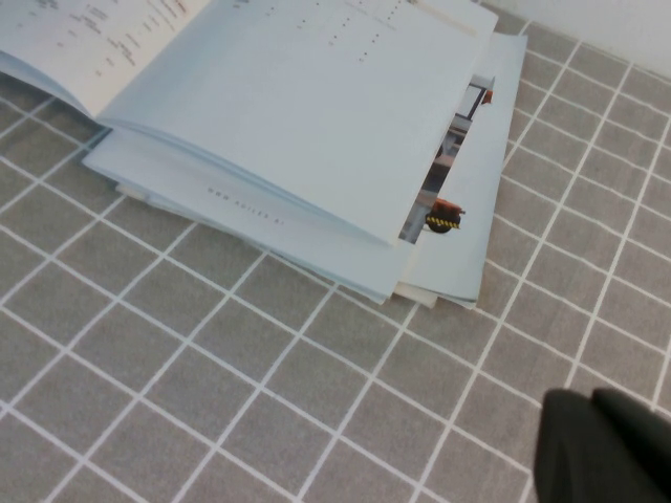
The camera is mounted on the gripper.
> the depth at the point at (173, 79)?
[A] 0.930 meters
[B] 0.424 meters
[B]
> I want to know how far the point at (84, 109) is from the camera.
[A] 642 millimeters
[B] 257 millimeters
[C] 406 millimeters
[C]
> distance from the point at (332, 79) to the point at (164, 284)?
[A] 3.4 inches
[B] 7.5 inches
[B]
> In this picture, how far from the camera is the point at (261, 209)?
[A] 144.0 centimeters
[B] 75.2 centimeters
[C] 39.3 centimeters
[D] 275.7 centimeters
[C]
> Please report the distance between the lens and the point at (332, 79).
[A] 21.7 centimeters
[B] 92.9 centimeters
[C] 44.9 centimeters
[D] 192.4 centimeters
[C]
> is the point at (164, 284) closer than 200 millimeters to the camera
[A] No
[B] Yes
[A]
